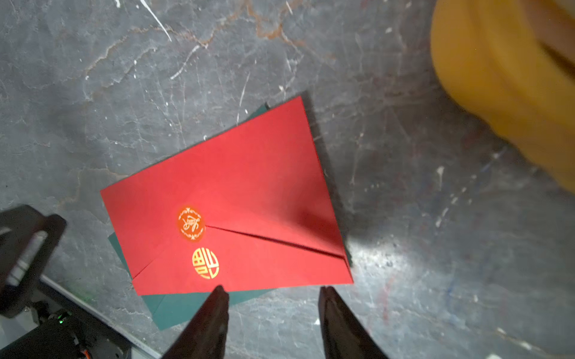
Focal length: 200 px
Do you agree or disagree: the gripper isn't to the right of the green envelope @ (172, 308) in the wrist camera image. Answer: Disagree
After turning the picture upside down, would the orange round seal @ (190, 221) end up nearer the bottom edge than the green envelope @ (172, 308)? Answer: Yes
Moving the orange round seal away from the photo's centre by pulling: which side is the puller on, right or left? Answer: Left
